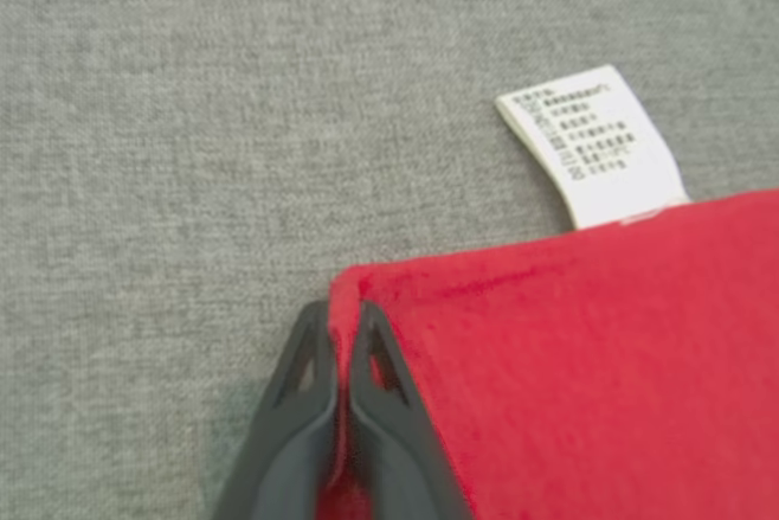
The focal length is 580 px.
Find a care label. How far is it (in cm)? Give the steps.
Pixel: (580, 121)
Opposite edges: (552, 81), (642, 215)
Apparent size = √((642 - 552)² + (215 - 81)²) = 161 px
Actual size ≈ 3.0 cm
Depth = focal length · actual size / apparent size = 580 · 3.0 / 161 = 10.8 cm
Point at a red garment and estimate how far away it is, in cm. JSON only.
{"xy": [748, 385], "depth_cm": 9.6}
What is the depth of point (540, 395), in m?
0.093
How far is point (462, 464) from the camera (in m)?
0.088
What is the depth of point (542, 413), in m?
0.092
